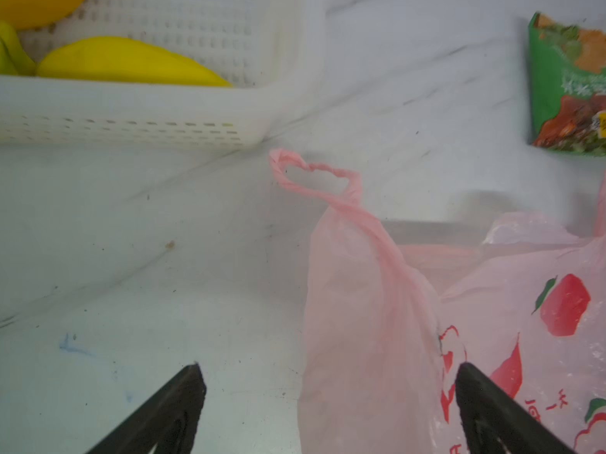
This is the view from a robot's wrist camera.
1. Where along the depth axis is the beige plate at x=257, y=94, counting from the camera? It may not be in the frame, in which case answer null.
null
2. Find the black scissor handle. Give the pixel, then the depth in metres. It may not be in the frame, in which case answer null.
null
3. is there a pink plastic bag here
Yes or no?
yes
